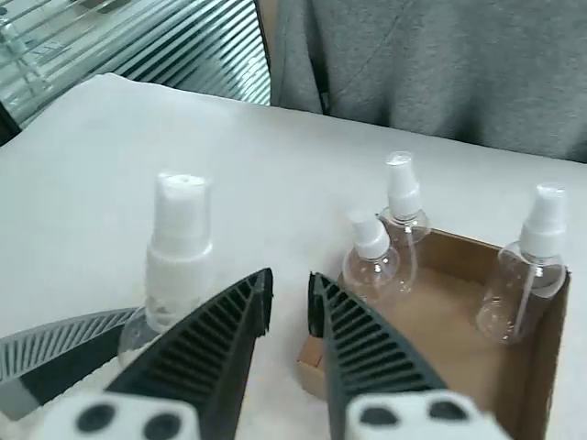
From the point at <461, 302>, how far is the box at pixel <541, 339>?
Approx. 0.067 meters.

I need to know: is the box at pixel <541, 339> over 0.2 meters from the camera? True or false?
True.

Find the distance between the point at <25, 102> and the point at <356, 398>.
Approx. 0.838 meters.

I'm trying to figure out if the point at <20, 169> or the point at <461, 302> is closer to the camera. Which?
The point at <461, 302>.

